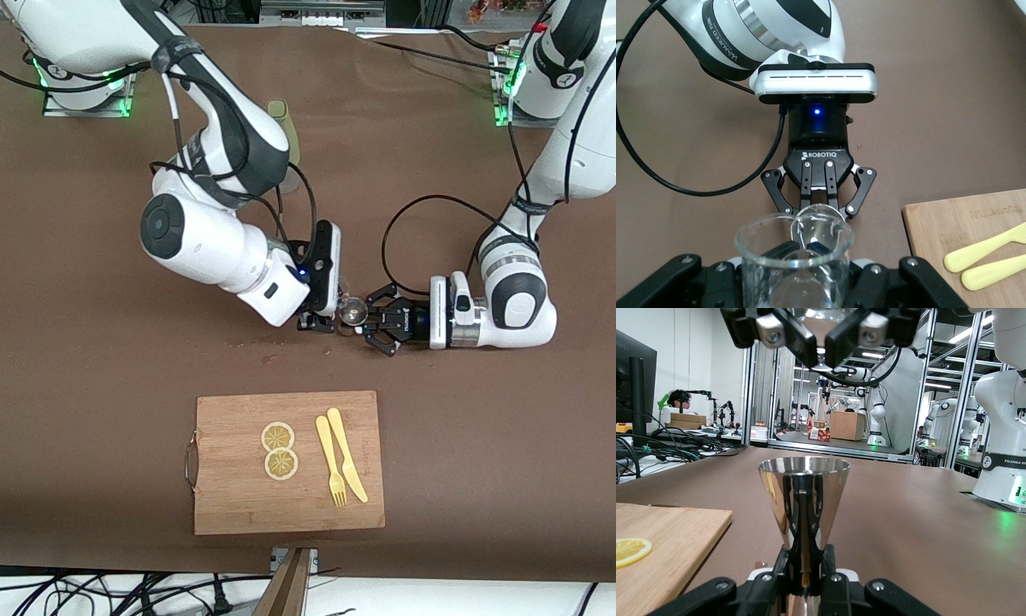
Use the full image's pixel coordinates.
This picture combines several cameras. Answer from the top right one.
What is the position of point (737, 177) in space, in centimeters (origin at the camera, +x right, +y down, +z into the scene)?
(-14.2, 3.7, 41.6)

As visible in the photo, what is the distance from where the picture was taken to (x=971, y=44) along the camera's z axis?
0.496 m

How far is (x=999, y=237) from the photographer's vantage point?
1.032 ft

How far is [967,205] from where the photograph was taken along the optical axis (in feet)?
1.116

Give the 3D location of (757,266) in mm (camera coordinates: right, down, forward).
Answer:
(-27, 47, 103)

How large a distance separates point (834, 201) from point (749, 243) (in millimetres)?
109

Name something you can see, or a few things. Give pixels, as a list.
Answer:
- glass [792,263]

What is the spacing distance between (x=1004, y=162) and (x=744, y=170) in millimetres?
417

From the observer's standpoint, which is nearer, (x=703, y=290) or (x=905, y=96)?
(x=703, y=290)

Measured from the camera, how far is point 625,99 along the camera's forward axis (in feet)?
1.722

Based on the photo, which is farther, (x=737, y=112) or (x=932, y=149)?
(x=737, y=112)

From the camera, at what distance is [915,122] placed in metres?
0.429

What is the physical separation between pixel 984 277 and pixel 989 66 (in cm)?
38.1

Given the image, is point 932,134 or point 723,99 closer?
point 932,134

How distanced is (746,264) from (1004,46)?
1.986ft

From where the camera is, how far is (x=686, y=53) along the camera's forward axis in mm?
573

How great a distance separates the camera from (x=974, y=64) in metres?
0.471

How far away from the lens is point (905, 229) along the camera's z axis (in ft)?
1.155
